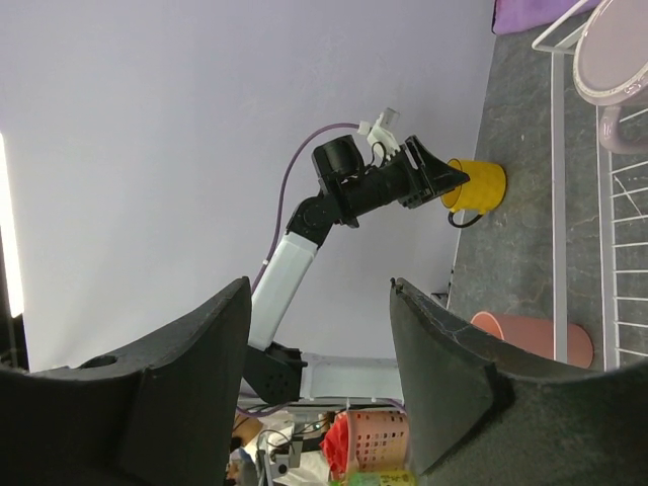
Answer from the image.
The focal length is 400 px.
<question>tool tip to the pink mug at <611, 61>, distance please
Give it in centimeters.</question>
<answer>about 34.0 centimeters</answer>
